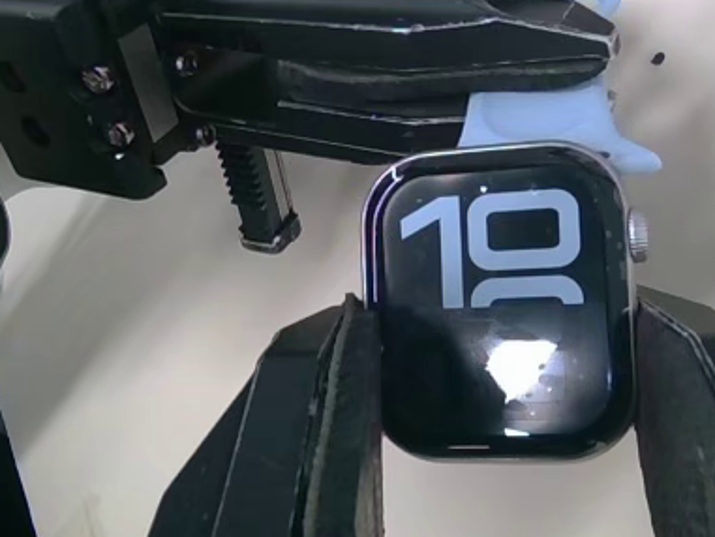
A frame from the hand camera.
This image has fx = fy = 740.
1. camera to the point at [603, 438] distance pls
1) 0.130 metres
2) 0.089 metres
2
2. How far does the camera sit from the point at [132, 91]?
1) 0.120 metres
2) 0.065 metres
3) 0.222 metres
1
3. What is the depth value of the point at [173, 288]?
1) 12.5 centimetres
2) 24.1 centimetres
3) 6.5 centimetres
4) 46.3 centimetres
2
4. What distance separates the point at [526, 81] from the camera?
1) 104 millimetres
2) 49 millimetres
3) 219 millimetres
1
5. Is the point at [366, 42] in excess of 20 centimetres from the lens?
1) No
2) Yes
1
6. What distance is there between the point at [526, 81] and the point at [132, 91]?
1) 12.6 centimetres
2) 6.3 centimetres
2
